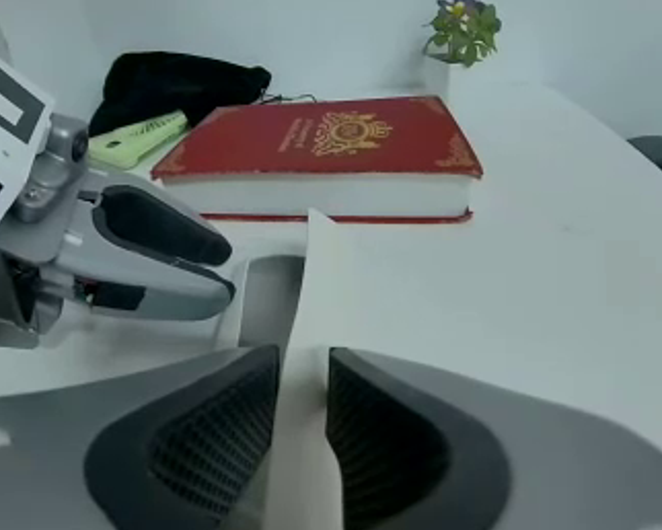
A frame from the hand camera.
Input: Calculate the distance from point (79, 91) to point (266, 161).
A: 0.852 metres
B: 0.477 metres
C: 0.267 metres
Output: B
Input: 0.1 metres — is point (340, 224) closer than that to the camera?
A: Yes
B: No
Output: B
Input: Need depth of point (500, 216) from the camera.
A: 0.346 metres
B: 0.241 metres
C: 0.495 metres
Output: B
Input: At what distance from the camera does point (447, 87) appear?
A: 0.810 metres
B: 0.374 metres
C: 3.796 metres
D: 1.753 metres
Output: B
Input: Is the distance from the camera to point (389, 99) smaller than the distance from the camera to point (266, 161)?
A: Yes
B: No
Output: B
Input: does point (235, 89) sit further than 0.2 metres away from the lens
A: Yes
B: No
Output: A
Input: What's the as-the-crow-flies distance from point (389, 99) to point (235, 89)?
A: 0.249 metres
B: 0.405 metres
C: 0.153 metres
Output: A
Input: how far away is point (79, 91) from the camera in this shot
A: 0.395 metres
B: 0.836 metres
Output: A
